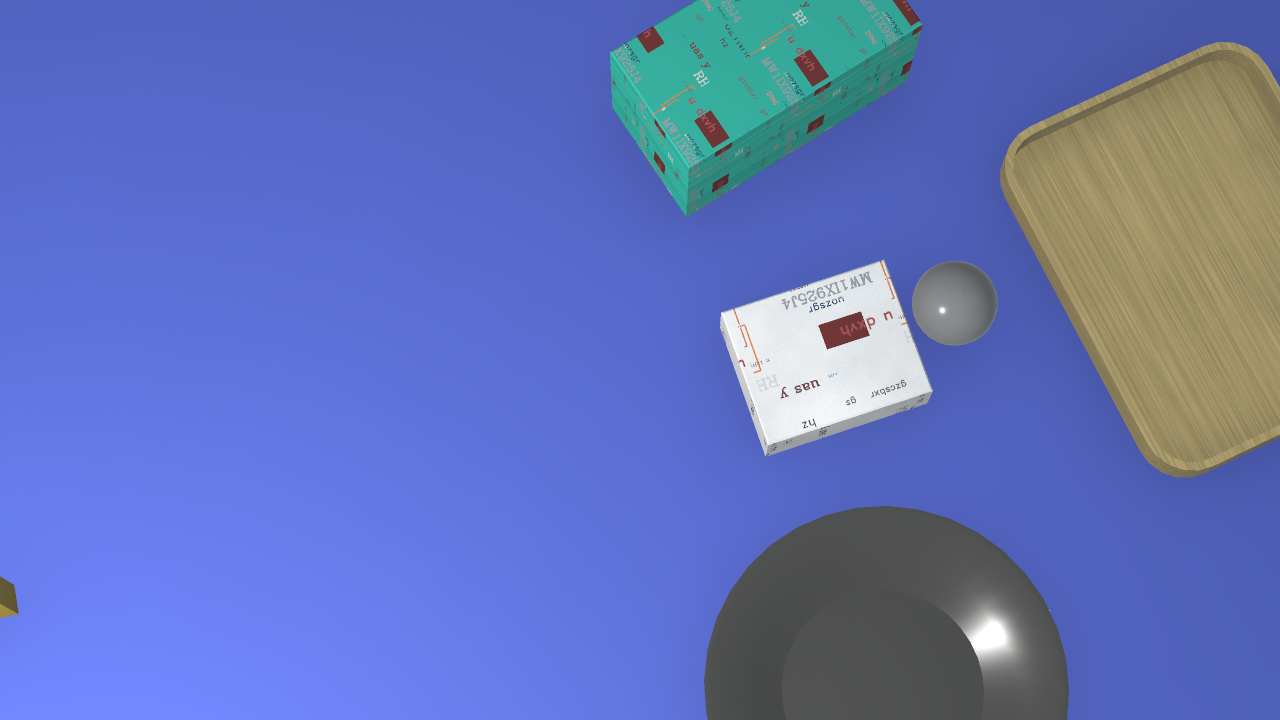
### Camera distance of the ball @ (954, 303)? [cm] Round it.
117 centimetres.

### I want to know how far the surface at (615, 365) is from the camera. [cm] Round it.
120 centimetres.

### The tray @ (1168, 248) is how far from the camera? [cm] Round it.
121 centimetres.

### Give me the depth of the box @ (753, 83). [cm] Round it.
115 centimetres.

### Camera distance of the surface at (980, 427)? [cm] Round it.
120 centimetres.

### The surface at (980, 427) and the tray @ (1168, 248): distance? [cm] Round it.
13 centimetres.

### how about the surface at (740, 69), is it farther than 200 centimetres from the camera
No.

